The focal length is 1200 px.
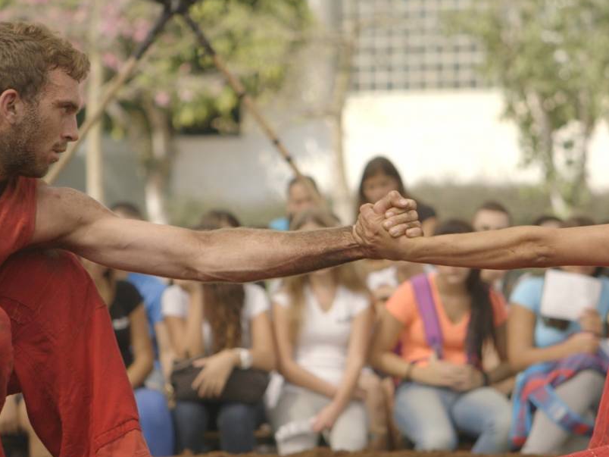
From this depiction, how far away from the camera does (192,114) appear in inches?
986

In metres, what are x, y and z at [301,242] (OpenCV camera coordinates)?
(-0.01, 0.05, 3.93)

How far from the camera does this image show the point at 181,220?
85.3 ft

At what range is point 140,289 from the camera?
22.9ft

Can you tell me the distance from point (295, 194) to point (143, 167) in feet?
64.4

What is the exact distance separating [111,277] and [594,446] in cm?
356

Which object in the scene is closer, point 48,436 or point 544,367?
point 48,436

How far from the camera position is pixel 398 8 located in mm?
24441

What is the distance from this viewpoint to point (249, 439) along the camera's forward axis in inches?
253

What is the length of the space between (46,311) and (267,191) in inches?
903

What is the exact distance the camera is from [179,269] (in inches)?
158

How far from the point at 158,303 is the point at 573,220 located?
8.23 ft

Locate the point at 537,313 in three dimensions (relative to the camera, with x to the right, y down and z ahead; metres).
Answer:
(1.31, 0.48, 6.70)

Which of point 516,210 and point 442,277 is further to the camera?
point 516,210

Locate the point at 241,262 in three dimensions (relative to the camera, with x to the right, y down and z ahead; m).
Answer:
(-0.21, 0.11, 3.98)

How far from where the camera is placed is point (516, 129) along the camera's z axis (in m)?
24.4

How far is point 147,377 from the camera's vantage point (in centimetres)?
654

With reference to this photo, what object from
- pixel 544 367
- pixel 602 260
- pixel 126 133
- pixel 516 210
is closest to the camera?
pixel 602 260

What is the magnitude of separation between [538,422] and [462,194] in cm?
1807

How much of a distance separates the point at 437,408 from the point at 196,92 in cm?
1854

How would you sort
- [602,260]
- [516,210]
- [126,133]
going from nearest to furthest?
[602,260] → [516,210] → [126,133]

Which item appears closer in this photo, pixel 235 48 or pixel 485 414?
pixel 485 414

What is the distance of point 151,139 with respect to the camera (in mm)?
27336
